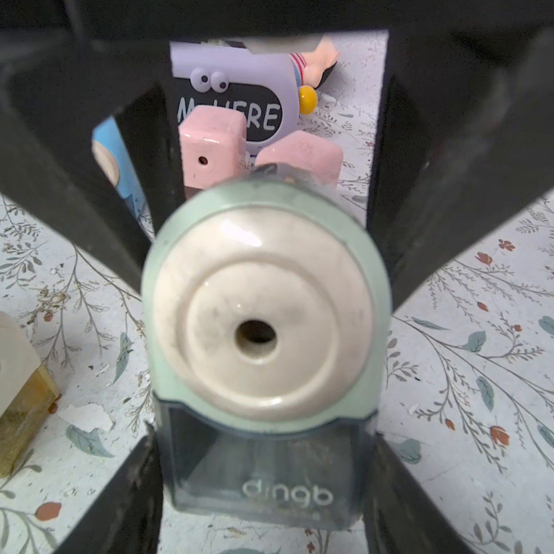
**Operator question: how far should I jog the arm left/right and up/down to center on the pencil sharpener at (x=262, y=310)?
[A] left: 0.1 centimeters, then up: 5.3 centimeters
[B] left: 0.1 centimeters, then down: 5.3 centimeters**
[A]

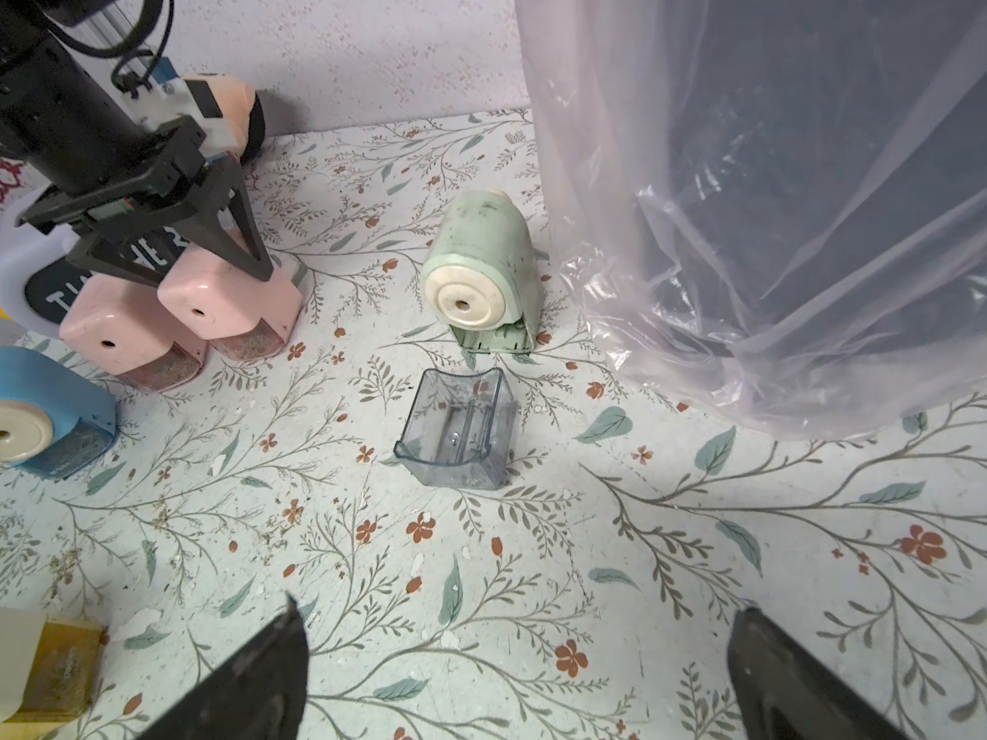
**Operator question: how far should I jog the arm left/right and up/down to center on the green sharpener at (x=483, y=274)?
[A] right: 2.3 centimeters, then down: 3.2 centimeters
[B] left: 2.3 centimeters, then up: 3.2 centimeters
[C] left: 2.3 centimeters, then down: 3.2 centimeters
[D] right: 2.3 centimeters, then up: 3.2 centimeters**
[B]

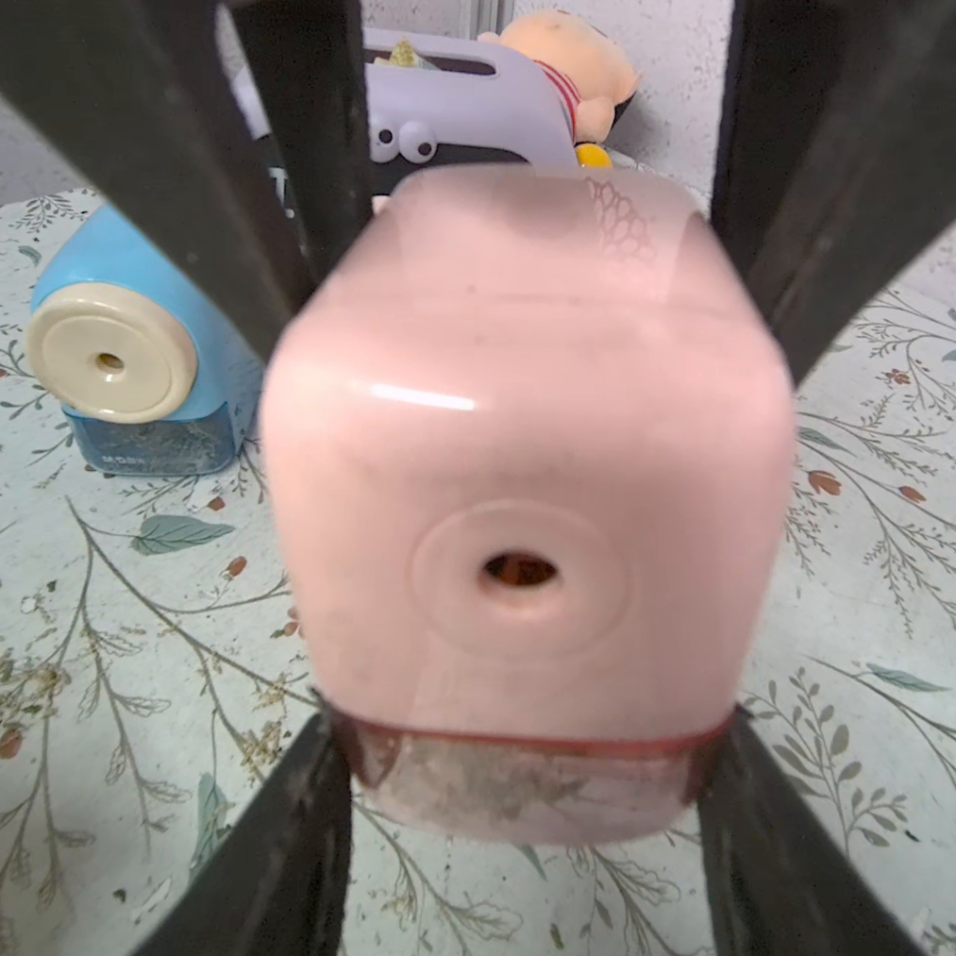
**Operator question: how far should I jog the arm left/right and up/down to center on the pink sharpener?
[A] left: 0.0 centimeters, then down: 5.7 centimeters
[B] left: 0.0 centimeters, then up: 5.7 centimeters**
[B]

